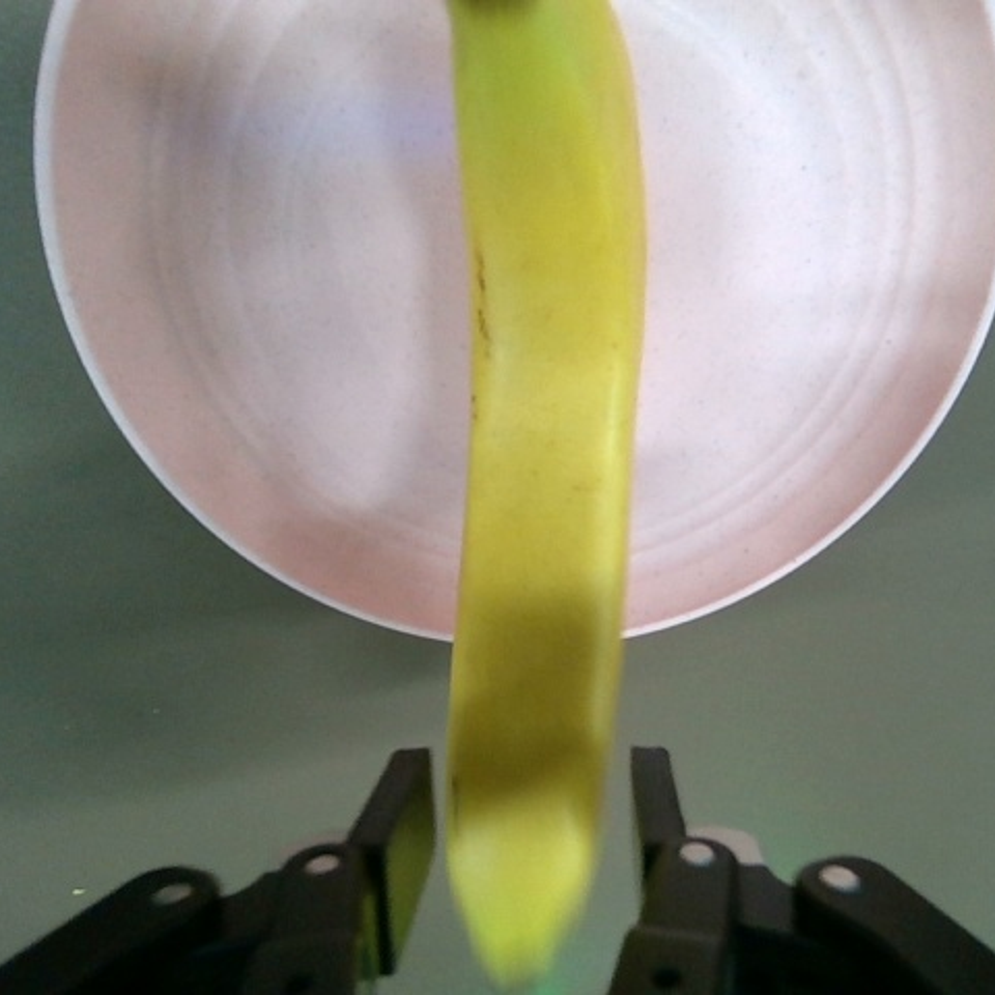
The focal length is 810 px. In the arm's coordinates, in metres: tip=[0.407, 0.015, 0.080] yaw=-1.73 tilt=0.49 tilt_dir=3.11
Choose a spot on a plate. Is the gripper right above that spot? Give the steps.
Plate: at (249, 166)
Spot straight below the gripper: (530, 792)
Error right in the image ~ -0.050 m
Error up in the image ~ 0.106 m
Image right, in the arm's axes = (cos(yaw), sin(yaw)) = (cos(-1.73), sin(-1.73)) = (-0.159, -0.987)
Image up, in the arm's axes = (-sin(yaw), cos(yaw)) = (0.987, -0.159)
Move = error right * image right + error up * image up = -0.050 * (-0.159, -0.987) + 0.106 * (0.987, -0.159) = (0.113, 0.032) m
Goal = tip + move = (0.407, 0.015) + (0.113, 0.032) = (0.520, 0.047) m
Length of the move = sqrt(0.113**2 + 0.032**2) = 0.117 m
Lined up (within 0.02 m)? 0.117 >= 0.02, so no
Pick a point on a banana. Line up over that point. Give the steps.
Banana: at (544, 81)
Spot straight below the gripper: (530, 792)
Error right in the image ~ 0.008 m
Error up in the image ~ 0.126 m
Image right, in the arm's axes = (cos(yaw), sin(yaw)) = (cos(-1.73), sin(-1.73)) = (-0.159, -0.987)
Image up, in the arm's axes = (-sin(yaw), cos(yaw)) = (0.987, -0.159)
Move = error right * image right + error up * image up = 0.008 * (-0.159, -0.987) + 0.126 * (0.987, -0.159) = (0.123, -0.028) m
Goal = tip + move = (0.407, 0.015) + (0.123, -0.028) = (0.530, -0.013) m
Length of the move = sqrt(0.123**2 + (-0.028)**2) = 0.126 m
Lined up before the move (within 0.02 m)? 0.126 >= 0.02, so no
